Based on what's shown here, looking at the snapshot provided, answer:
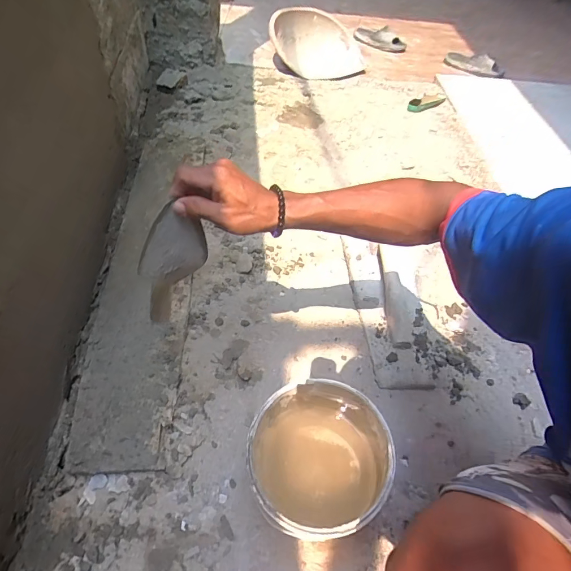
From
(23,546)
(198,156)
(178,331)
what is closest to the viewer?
(23,546)

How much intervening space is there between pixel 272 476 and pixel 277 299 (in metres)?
0.357

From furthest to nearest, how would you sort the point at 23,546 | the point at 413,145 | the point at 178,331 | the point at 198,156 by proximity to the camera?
the point at 413,145, the point at 198,156, the point at 178,331, the point at 23,546

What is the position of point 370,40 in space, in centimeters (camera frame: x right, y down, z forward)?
(42.1, -121.2, 189.6)

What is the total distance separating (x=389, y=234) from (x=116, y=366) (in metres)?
0.526

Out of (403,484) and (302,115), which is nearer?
(403,484)

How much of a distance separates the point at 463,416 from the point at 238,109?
1.184 meters

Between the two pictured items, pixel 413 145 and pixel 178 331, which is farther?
pixel 413 145

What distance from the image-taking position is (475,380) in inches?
29.25

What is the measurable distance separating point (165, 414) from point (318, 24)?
6.151 ft

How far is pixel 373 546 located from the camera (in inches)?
22.49

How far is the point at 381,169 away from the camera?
1211 mm

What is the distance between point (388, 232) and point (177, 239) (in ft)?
0.842

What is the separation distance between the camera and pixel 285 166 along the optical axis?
1125mm

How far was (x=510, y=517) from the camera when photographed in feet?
0.939

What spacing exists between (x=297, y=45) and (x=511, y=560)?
2.020m

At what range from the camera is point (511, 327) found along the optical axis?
379mm

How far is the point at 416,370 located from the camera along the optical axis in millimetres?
732

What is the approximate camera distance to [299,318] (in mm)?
806

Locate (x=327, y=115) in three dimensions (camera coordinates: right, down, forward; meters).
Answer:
(0.151, -0.608, 1.374)

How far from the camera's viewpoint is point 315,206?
1.439ft

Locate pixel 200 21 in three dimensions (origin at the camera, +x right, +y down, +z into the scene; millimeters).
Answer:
(-300, -930, 1353)

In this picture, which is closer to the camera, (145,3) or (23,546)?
(23,546)
